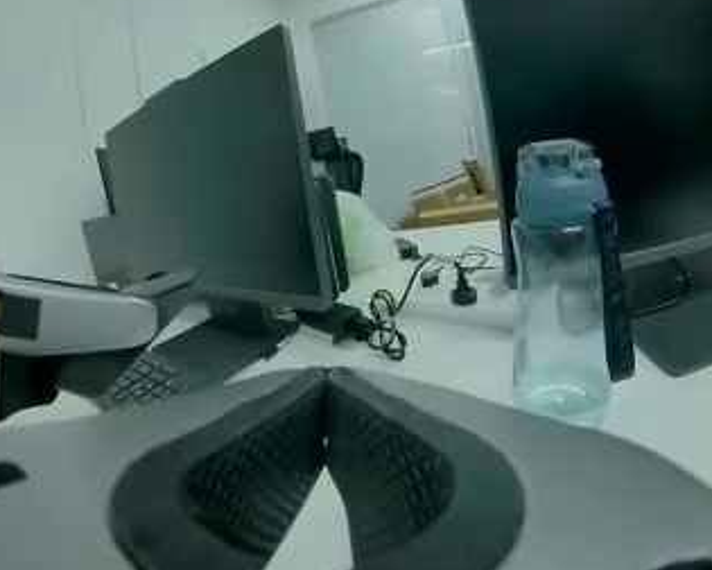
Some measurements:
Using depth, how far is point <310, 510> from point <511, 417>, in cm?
26.1

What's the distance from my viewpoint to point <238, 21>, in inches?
74.0

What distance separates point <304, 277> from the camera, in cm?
38.2

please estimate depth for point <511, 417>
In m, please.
0.083

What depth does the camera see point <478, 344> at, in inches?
18.5

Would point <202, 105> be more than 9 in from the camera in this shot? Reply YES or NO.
YES

